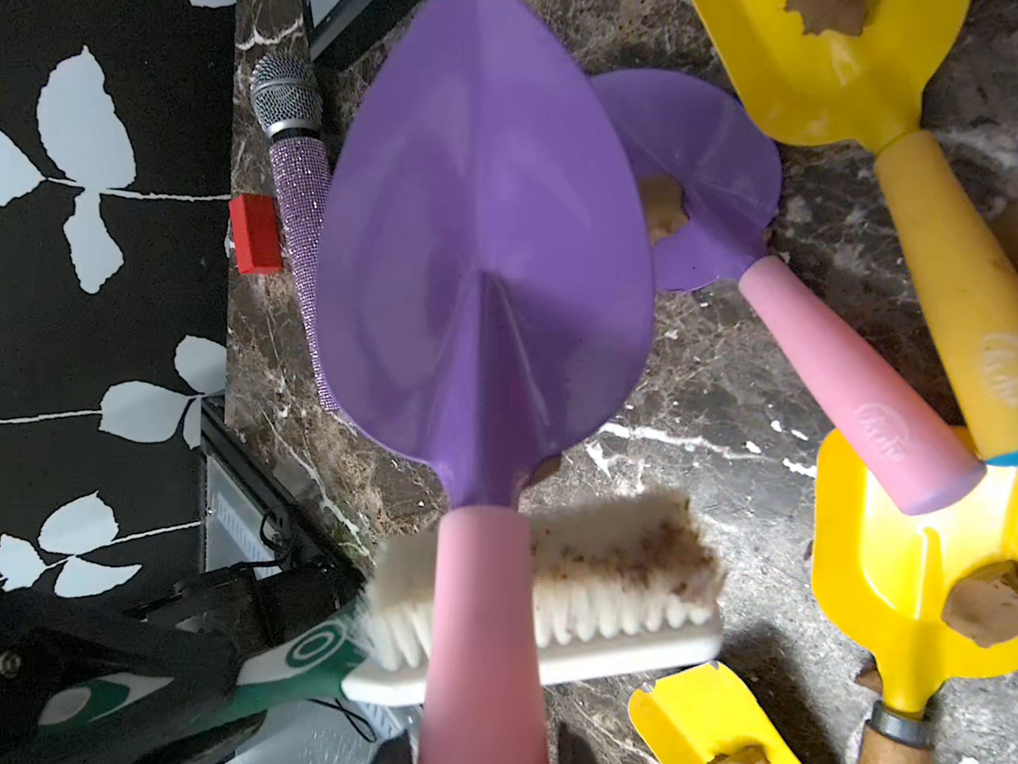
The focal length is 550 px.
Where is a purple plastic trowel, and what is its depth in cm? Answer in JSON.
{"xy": [689, 133], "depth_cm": 23.3}
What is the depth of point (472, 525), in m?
0.10
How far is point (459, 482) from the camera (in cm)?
10.4
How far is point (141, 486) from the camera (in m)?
0.68
